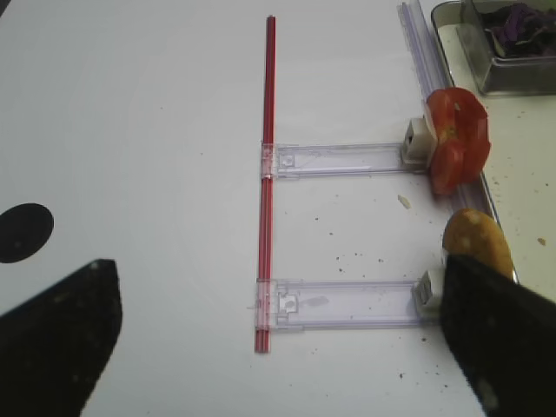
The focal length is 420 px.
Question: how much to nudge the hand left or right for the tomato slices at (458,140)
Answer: 14.5 centimetres right

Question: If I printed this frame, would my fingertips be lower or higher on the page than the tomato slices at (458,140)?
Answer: lower

